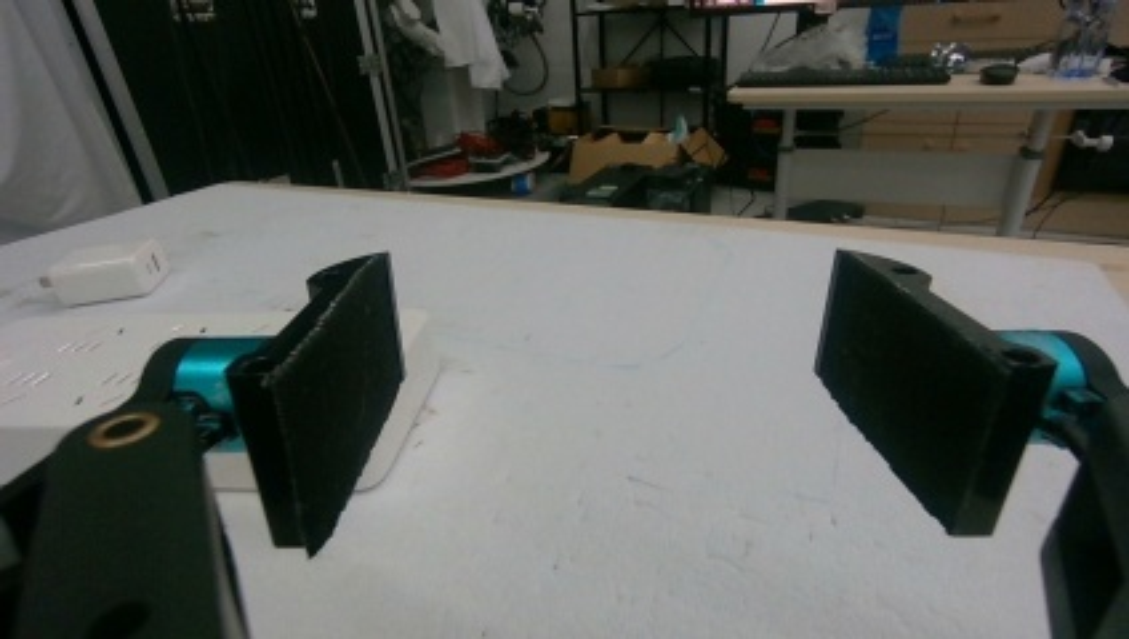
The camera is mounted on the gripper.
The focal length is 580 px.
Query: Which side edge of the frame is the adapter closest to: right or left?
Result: left
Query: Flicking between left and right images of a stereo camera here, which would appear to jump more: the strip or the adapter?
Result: the strip
